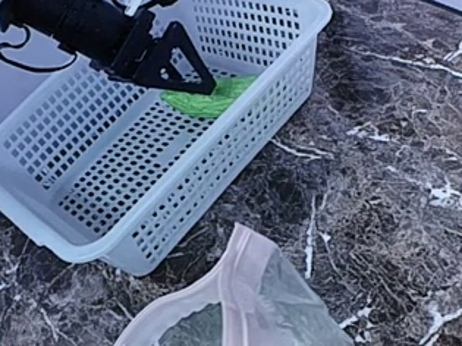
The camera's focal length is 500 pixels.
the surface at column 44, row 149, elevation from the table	2.0 inches
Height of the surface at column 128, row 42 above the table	6.1 inches
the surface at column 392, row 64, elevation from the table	0.0 inches
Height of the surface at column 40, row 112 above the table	3.3 inches
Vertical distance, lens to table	14.0 inches
